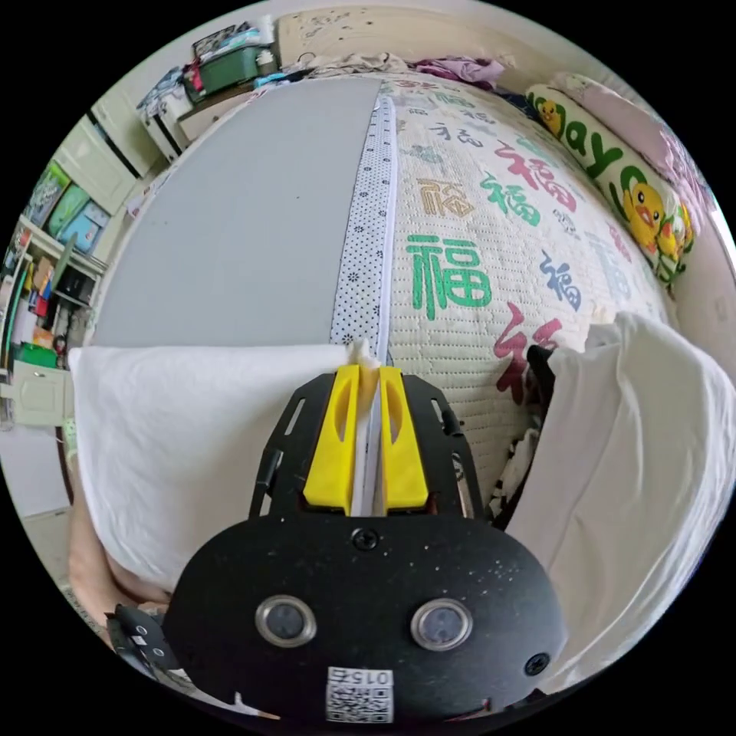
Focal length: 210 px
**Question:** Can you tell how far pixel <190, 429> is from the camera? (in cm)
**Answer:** 17.2cm

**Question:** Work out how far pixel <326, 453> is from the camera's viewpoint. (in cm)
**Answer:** 7.3cm

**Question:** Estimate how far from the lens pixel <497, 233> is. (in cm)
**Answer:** 23.6cm

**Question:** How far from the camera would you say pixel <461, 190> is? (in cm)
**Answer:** 24.5cm

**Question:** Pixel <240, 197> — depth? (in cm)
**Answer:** 21.4cm

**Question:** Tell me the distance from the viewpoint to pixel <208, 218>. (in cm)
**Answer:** 21.0cm

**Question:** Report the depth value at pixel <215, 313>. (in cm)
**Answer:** 19.3cm

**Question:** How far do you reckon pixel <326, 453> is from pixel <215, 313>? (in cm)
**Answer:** 21.6cm

